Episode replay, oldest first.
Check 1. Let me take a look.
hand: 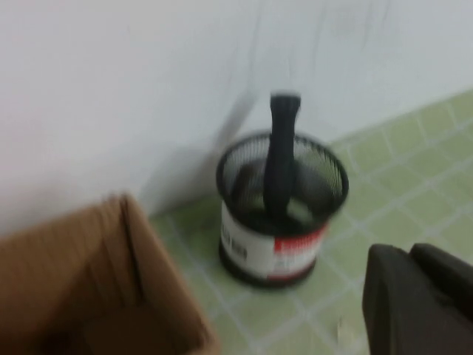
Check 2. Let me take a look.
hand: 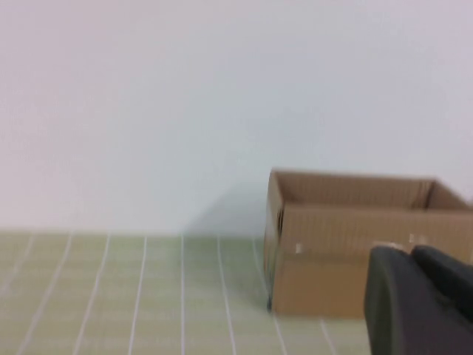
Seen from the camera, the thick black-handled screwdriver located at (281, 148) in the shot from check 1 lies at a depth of 0.313 m.
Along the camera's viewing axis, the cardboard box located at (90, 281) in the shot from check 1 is 0.294 m out.
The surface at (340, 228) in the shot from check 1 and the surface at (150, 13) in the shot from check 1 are 0.234 m apart.
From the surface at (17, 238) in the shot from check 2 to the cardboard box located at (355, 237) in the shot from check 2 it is 0.426 m.
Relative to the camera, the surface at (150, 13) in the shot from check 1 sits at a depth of 0.262 m.
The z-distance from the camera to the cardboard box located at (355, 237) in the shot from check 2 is 0.434 m.
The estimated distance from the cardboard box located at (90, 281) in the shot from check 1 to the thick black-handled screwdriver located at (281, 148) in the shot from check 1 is 0.156 m.
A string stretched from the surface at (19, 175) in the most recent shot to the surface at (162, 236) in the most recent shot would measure 0.199 m.
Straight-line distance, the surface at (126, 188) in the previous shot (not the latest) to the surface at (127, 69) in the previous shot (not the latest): 0.107 m.
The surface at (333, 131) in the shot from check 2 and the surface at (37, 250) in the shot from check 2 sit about 0.403 m from each other.
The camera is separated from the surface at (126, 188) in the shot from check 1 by 0.355 m.
